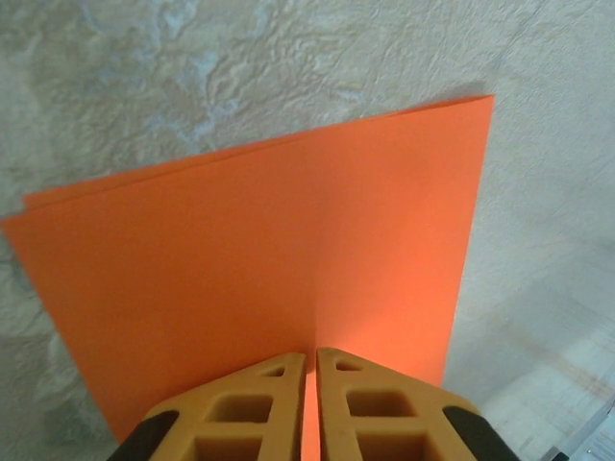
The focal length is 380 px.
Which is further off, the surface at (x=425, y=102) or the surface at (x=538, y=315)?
The surface at (x=538, y=315).
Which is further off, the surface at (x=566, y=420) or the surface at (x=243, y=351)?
The surface at (x=566, y=420).
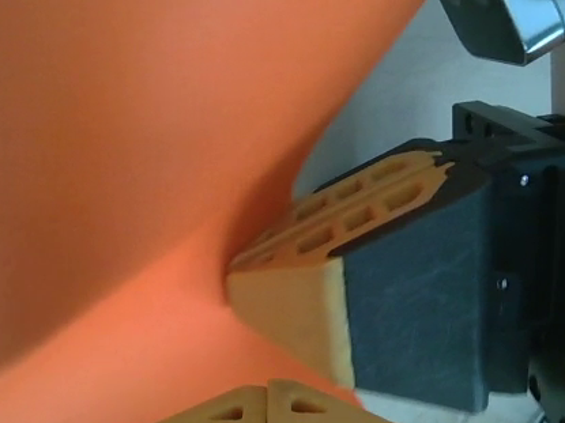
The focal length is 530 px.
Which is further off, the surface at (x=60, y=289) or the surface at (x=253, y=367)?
The surface at (x=253, y=367).
